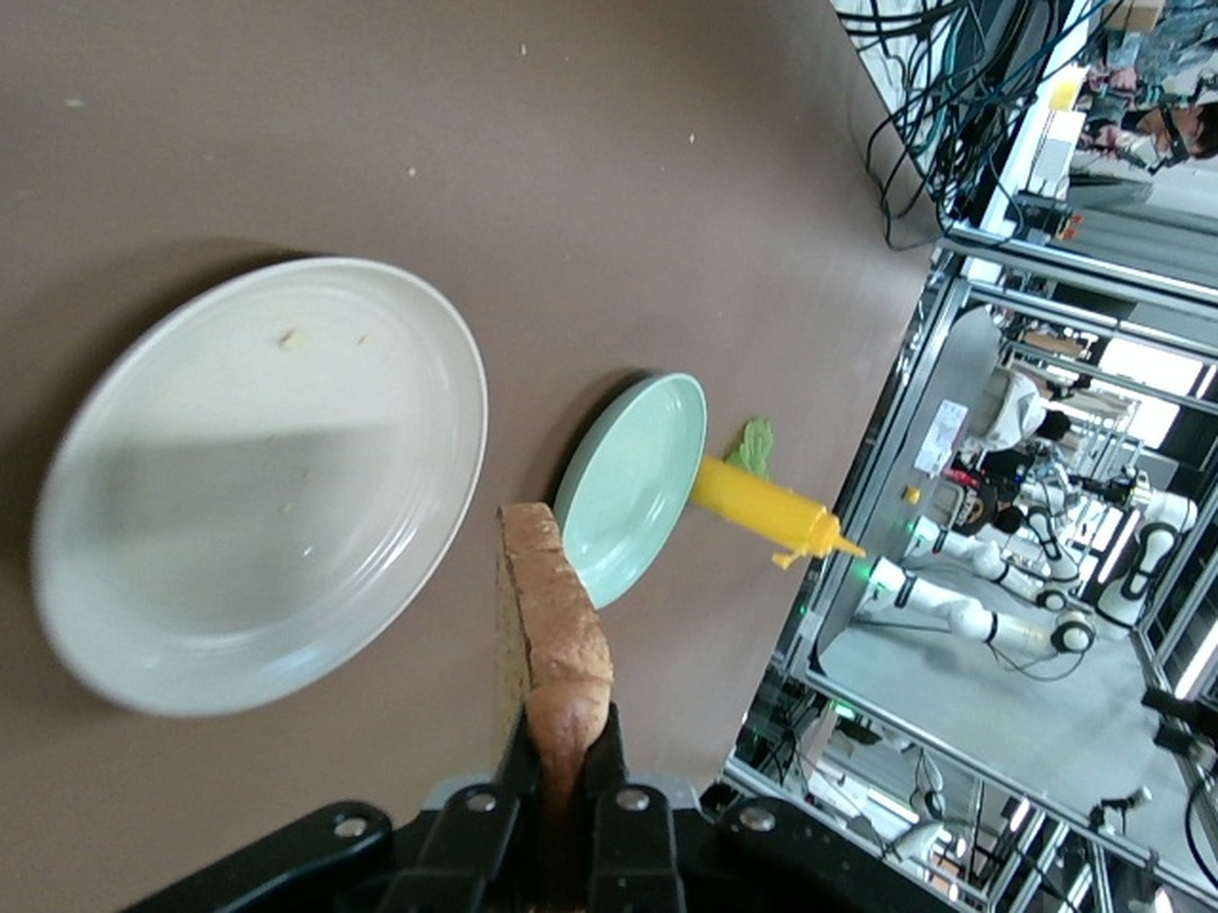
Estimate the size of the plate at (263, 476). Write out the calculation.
Physical size ≈ 19.1 cm
Opposite edges: (73, 672), (444, 301)
Apparent size = sqrt((444 - 73)^2 + (672 - 301)^2) = 525 px
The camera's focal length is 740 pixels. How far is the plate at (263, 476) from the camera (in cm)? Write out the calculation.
Depth = focal length * physical size / apparent size = 740 * 19.1 / 525 = 26.9 cm
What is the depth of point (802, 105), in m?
0.598
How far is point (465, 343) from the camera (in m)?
0.340
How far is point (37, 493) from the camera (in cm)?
23.4
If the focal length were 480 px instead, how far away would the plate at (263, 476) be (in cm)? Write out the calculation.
Depth = focal length * physical size / apparent size = 480 * 19.1 / 525 = 17.5 cm
